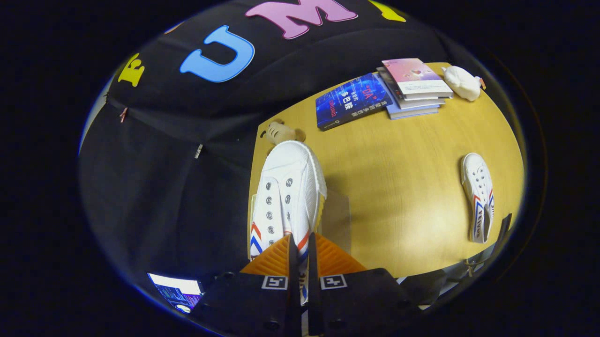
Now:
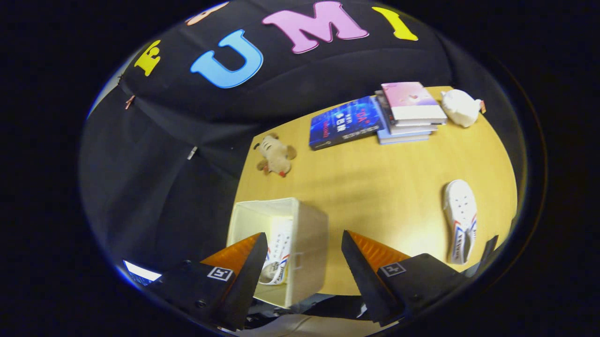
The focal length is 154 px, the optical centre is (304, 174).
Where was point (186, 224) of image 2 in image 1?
[204, 223]
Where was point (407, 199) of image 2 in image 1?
[425, 174]
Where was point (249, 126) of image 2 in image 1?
[251, 116]
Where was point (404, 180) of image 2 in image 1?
[420, 154]
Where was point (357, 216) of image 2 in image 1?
[379, 194]
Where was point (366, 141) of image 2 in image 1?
[376, 116]
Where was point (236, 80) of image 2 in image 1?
[230, 72]
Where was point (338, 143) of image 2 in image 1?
[347, 122]
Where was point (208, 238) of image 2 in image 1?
[228, 235]
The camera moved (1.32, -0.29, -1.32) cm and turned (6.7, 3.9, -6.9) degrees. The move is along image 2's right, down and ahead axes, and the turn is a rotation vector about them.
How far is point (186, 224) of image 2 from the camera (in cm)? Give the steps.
Same point in image 1: (204, 223)
Lens distortion: too large to triangulate
Estimated depth ~ 70.3 cm
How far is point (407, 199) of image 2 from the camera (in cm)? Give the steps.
Same point in image 1: (425, 174)
Lens distortion: too large to triangulate
Estimated depth ~ 31.2 cm
